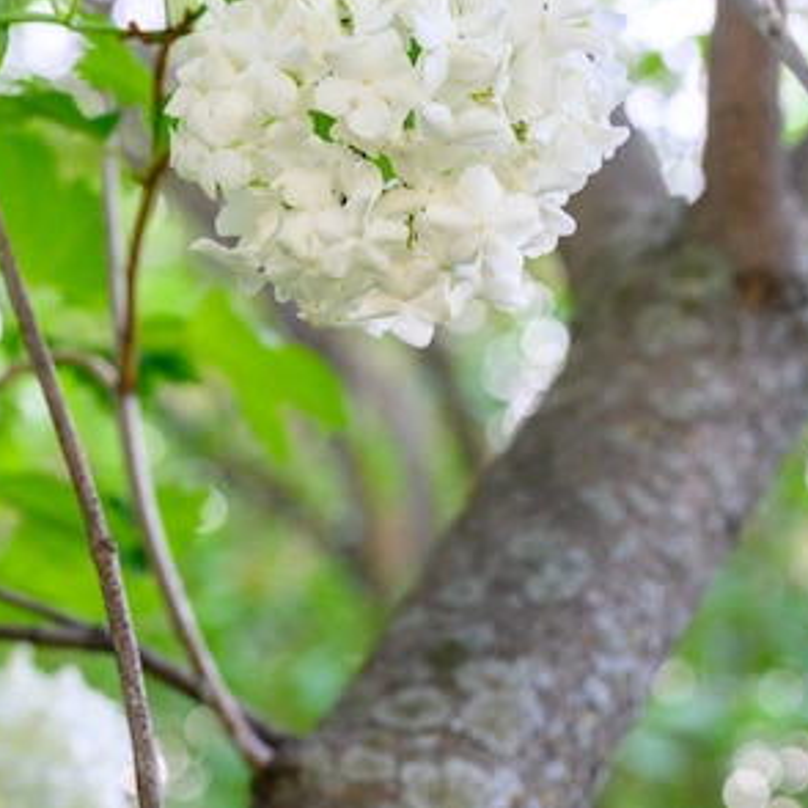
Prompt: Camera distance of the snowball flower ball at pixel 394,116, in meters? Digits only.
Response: 0.430

